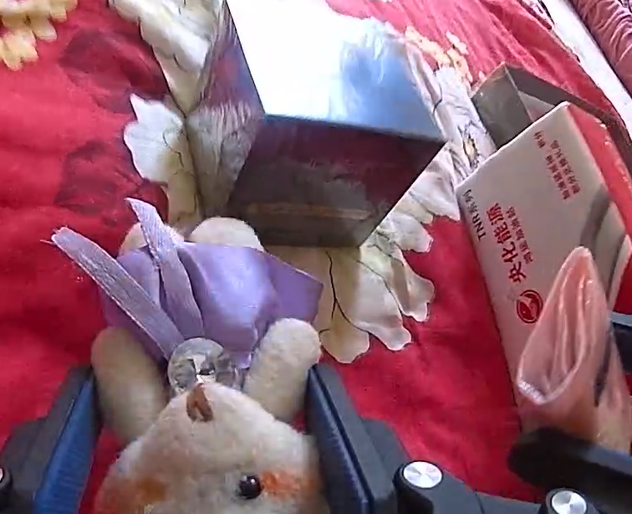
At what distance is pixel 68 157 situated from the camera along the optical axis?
169 millimetres

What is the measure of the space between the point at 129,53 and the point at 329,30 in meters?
0.093

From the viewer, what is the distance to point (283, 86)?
159 millimetres

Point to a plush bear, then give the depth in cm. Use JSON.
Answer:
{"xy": [211, 495], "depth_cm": 8.8}

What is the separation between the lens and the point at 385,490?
0.078 m

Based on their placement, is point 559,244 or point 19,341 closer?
point 19,341

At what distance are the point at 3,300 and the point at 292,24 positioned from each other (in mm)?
144

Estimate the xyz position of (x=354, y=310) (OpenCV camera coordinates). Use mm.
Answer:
(17, 22, 214)

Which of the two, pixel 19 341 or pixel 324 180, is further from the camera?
pixel 324 180

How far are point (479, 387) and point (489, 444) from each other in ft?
0.091

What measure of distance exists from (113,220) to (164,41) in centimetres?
10.5

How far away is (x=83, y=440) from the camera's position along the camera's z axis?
9.1cm

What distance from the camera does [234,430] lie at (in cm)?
9.4

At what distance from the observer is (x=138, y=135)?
7.72 inches

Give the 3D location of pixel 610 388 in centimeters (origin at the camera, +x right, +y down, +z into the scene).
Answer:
(8.0, 3.4, 11.7)

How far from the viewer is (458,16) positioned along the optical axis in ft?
1.402

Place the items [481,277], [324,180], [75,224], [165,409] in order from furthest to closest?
[481,277] > [324,180] > [75,224] > [165,409]

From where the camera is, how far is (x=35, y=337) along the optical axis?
140mm
